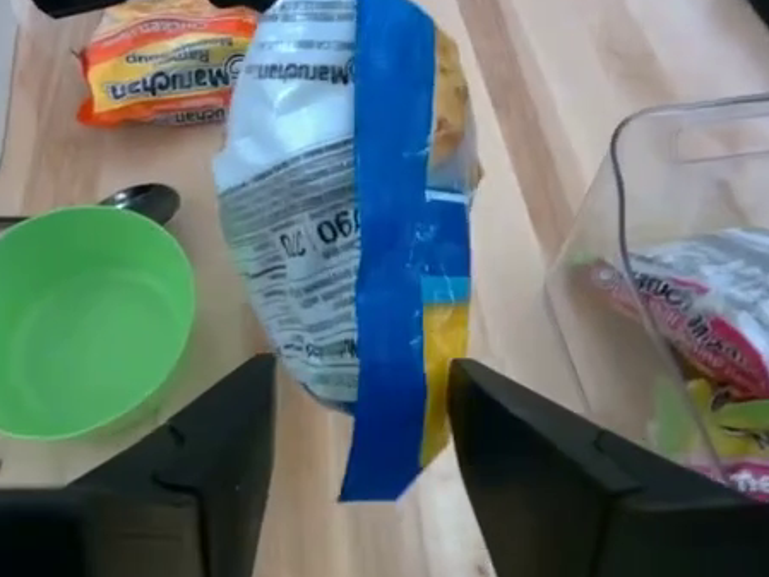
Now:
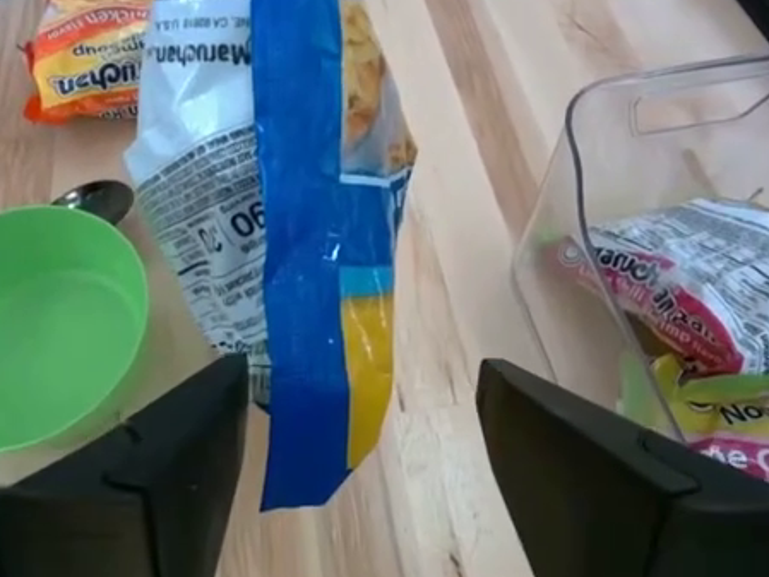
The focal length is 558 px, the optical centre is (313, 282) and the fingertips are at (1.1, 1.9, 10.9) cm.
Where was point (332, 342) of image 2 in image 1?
[414, 344]
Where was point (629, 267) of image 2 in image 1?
[663, 292]
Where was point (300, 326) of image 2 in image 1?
[387, 327]
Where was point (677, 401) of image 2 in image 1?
[711, 425]
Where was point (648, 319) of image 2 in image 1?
[681, 343]
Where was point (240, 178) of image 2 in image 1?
[332, 188]
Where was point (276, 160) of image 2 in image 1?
[372, 172]
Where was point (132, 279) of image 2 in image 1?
[179, 281]
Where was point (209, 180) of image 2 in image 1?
[300, 189]
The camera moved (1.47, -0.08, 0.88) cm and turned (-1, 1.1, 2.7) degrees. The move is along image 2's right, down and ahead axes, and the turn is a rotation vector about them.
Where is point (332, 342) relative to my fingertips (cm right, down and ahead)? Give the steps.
Match in image 1: (414, 344)
Lens distortion: small
With the camera's turn undone = (414, 344) rotated by (1, -1.1, -2.7) degrees = (405, 329)
Shift in x = 405 − 332 = 73 px
Pixels from centre = 405 − 313 = 92 px
Depth = (focal length × move right − pixels from centre × move ahead) / shift = (558 × 1.47 − 92 × 0.88) / 73 = (820.26 − 80.96) / 73 = 739.3 / 73 = 10.1 cm
Right of the camera = (x − centre x) × depth / focal length = (332 − 313) × 10.1 / 558 = 0.3 cm
Down from the camera = (y − centre y) × depth / focal length = (342 − 282) × 10.1 / 558 = 1.1 cm
Offset = (right, down, depth) − fingertips = (0.3, 1.1, 10.1) − (1.1, 1.9, 10.9) = (-0.8, -0.8, -0.8) cm
Between the fingers? maybe
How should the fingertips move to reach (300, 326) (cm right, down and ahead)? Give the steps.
Match in image 1: (387, 327)
Lens distortion: small
With the camera's turn undone = (387, 327) rotated by (1, -1.1, -2.7) degrees = (378, 314)
Shift in x = 378 − 300 = 78 px
Pixels from centre = 378 − 313 = 65 px
Depth = (focal length × move right − pixels from centre × move ahead) / shift = (558 × 1.47 − 65 × 0.88) / 78 = (820.26 − 57.2) / 78 = 763.06 / 78 = 9.8 cm
Right of the camera = (x − centre x) × depth / focal length = (300 − 313) × 9.8 / 558 = -0.2 cm
Down from the camera = (y − centre y) × depth / focal length = (326 − 282) × 9.8 / 558 = 0.8 cm
Offset = (right, down, depth) − fingertips = (-0.2, 0.8, 9.8) − (1.1, 1.9, 10.9) = (-1.3, -1.1, -1.1) cm
Between the fingers? maybe
